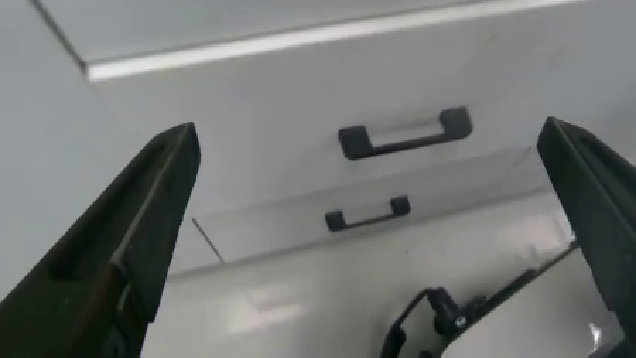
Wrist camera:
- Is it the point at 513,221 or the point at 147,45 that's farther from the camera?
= point at 513,221
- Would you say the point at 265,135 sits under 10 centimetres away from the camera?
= No
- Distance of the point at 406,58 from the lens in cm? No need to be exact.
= 30
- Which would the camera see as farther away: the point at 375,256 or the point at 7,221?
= point at 375,256
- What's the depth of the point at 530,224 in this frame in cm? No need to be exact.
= 76
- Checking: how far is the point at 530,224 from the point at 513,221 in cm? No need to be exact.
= 3
